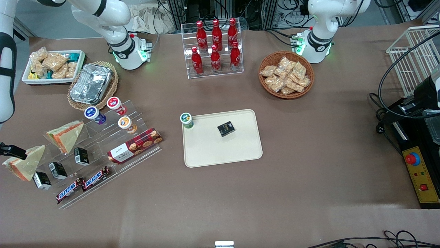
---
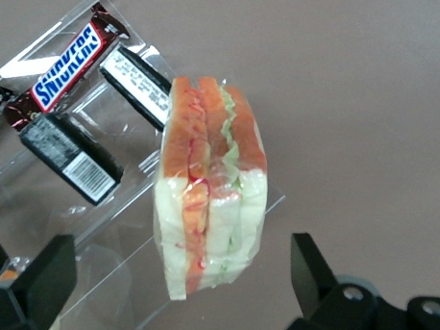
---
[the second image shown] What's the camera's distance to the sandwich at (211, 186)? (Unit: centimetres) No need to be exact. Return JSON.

{"value_cm": 16}

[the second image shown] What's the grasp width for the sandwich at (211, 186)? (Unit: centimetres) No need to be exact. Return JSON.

{"value_cm": 5}

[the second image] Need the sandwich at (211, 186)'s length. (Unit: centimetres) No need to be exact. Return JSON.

{"value_cm": 13}

